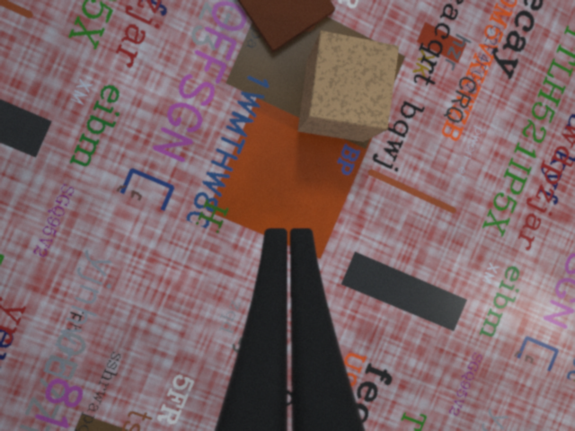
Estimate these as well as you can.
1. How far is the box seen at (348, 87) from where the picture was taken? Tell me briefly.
Around 275 mm.
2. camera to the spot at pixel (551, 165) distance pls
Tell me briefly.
359 mm, roughly.
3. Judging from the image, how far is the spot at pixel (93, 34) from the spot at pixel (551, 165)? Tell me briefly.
Just about 422 mm.
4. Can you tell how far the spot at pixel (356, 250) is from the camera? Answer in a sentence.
It's about 339 mm away.
